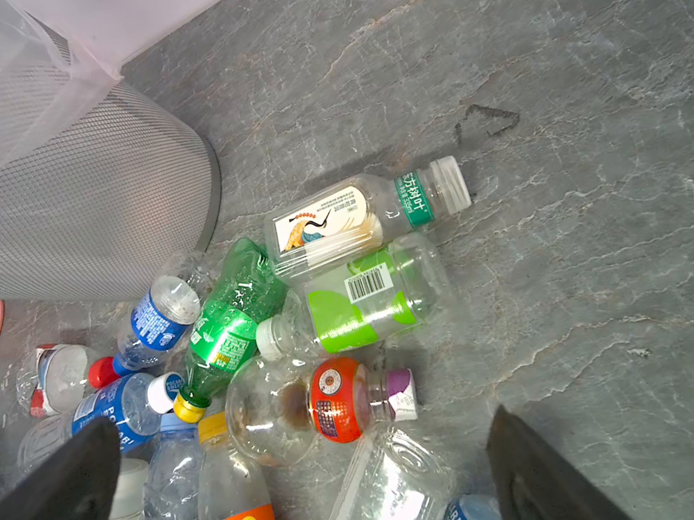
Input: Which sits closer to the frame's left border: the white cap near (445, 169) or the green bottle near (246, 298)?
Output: the green bottle
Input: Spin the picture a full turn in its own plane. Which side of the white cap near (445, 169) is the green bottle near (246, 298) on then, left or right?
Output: left
